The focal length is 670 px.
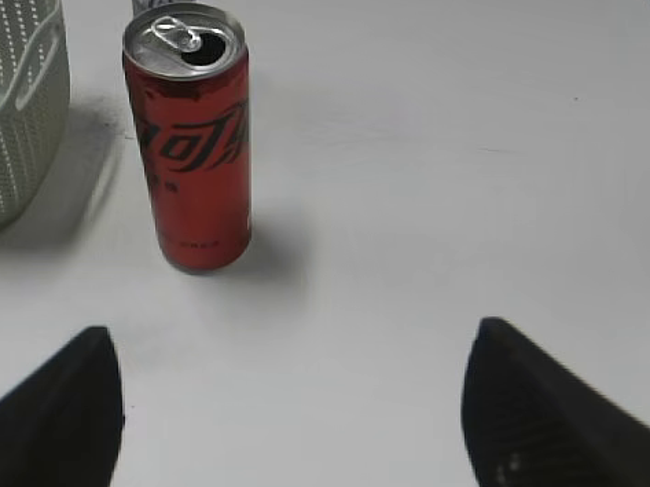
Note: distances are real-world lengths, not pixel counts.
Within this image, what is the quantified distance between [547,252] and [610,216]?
0.176ft

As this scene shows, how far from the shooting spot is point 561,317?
36.7 centimetres

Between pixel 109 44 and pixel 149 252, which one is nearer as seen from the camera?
pixel 149 252

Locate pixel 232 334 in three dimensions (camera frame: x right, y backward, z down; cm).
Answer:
(-4.8, -34.8, 4.7)

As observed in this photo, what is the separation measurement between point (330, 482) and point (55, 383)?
9.05 inches

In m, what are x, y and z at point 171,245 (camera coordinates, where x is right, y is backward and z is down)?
(-0.082, -0.356, 0.001)

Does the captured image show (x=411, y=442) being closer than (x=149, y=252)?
Yes

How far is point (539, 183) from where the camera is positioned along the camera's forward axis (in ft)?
1.412

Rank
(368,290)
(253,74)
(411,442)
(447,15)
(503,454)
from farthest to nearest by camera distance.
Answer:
(447,15)
(253,74)
(368,290)
(411,442)
(503,454)

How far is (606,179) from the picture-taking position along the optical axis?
43.6cm

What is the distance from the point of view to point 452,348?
1.150 ft

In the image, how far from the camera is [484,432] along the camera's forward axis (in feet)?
0.371

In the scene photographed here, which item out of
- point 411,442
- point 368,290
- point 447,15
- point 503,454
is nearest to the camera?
point 503,454

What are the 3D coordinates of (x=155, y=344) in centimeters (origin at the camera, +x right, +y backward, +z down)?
(-8.6, -34.2, 5.2)

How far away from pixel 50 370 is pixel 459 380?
0.268 meters

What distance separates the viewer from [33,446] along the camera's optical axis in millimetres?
82

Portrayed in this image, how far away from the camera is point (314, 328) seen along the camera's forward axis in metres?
0.354

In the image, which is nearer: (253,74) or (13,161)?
(13,161)

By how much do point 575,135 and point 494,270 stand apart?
137 mm

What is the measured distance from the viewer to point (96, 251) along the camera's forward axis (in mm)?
378

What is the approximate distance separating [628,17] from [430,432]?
41.1 centimetres

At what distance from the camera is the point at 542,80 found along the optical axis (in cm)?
49.8

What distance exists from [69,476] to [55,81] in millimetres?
320
